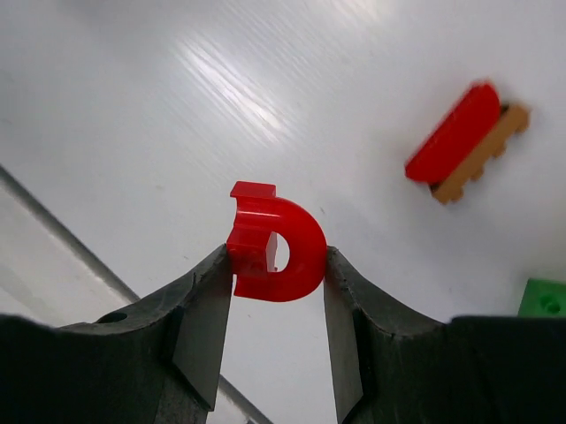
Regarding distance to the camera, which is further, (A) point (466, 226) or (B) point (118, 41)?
(B) point (118, 41)

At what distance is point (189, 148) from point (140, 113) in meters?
0.05

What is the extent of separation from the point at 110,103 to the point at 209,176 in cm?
10.4

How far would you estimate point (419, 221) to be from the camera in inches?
9.63

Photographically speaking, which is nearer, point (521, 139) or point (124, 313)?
point (124, 313)

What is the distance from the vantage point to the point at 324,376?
1.006 ft

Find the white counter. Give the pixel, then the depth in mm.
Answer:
(133, 88), 276 mm

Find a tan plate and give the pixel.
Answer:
(482, 163)

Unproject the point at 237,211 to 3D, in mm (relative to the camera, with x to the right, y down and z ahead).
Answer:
(-20, 1, 135)

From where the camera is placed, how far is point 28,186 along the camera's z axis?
1.111ft

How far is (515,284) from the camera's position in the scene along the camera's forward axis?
23.9cm

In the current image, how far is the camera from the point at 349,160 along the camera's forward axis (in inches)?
9.68

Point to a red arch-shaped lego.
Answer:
(276, 252)

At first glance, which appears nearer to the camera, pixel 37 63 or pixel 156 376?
pixel 156 376

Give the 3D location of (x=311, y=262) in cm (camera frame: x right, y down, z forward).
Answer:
(0.9, 2.1, 13.8)

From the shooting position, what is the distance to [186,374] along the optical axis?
85 mm

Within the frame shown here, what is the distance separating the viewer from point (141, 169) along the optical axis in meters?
0.30

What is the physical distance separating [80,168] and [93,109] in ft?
0.19

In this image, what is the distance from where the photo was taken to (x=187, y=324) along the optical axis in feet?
0.28

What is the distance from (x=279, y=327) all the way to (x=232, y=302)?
1.85 inches
